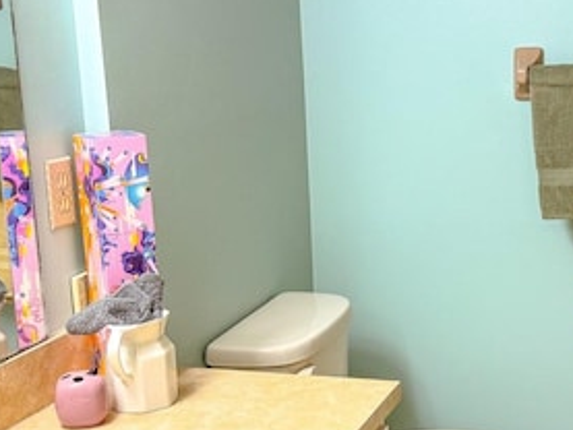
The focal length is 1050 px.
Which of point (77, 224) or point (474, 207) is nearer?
point (77, 224)

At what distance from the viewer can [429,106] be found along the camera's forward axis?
102 inches

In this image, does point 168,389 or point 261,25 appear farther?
point 261,25

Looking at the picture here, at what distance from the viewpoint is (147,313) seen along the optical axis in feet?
5.54

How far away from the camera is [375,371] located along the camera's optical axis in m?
2.77

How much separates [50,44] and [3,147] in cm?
21

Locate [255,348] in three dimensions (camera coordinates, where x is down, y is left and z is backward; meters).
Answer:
(0.27, 0.06, -2.13)

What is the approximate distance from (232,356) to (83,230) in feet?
1.56

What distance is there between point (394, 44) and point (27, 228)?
3.95ft

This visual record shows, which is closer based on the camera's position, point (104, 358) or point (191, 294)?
point (104, 358)

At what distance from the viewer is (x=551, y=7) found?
2.44m

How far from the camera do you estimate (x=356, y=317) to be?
2.77 meters

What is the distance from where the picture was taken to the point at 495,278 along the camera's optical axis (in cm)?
261

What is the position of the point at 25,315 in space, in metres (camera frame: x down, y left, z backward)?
(0.16, 0.41, -1.71)

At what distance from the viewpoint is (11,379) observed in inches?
65.0

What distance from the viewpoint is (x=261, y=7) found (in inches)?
96.7

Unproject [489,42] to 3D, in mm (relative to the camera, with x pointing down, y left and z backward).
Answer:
(-418, -490, -2513)

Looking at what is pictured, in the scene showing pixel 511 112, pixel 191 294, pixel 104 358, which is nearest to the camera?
pixel 104 358

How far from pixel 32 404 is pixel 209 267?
0.60 metres

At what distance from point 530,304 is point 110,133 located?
1249 mm

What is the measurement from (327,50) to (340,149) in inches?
10.0

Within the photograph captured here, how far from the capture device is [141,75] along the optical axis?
6.41ft

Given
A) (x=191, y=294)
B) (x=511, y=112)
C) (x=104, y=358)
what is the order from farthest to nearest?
(x=511, y=112), (x=191, y=294), (x=104, y=358)
